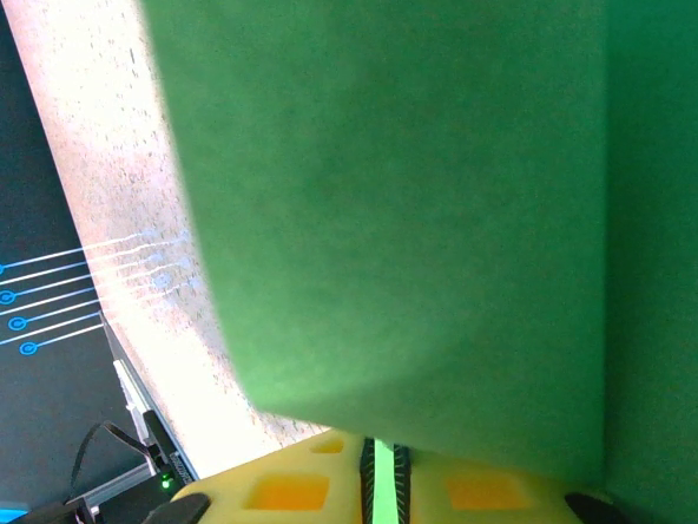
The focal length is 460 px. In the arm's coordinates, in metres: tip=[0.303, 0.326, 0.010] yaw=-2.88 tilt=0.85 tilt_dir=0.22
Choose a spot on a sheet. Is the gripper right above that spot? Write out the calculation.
Sheet: at (413, 222)
Going straight down, the gripper lands at: (410, 429)
Gap right in the picture: about 0.012 m
Gap up in the picture: about 0.051 m
Picture right, in the arm's axes = (cos(yaw), sin(yaw)) = (cos(-2.88), sin(-2.88)) = (-0.966, -0.259)
Picture up, in the arm's axes = (-sin(yaw), cos(yaw)) = (0.259, -0.966)
Move = gap right * picture right + gap up * picture up = 0.012 * (-0.966, -0.259) + 0.051 * (0.259, -0.966) = (0.002, -0.052) m
Target = tip + move = (0.303, 0.326) + (0.002, -0.052) = (0.305, 0.274) m
Distance to move = sqrt(0.002^2 + (-0.052)^2) = 0.052 m
Lined up (within 0.02 m)? 0.052 >= 0.02, so no
